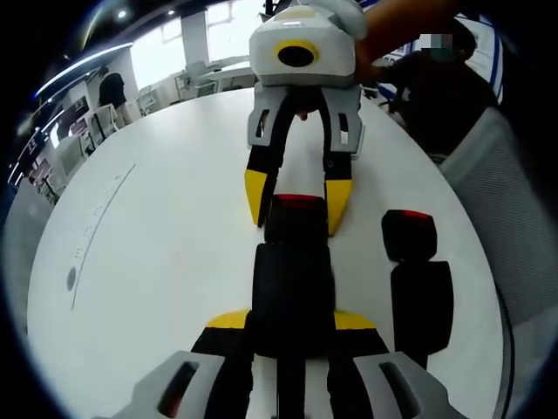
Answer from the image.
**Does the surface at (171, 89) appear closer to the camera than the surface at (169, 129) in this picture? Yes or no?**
No.

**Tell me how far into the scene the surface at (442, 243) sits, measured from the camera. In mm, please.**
150 millimeters.

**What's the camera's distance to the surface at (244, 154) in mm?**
242 millimeters.

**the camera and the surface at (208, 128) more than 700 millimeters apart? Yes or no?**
No.

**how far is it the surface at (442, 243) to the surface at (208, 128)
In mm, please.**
421 millimeters.

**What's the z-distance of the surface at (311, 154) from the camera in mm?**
238 millimeters.

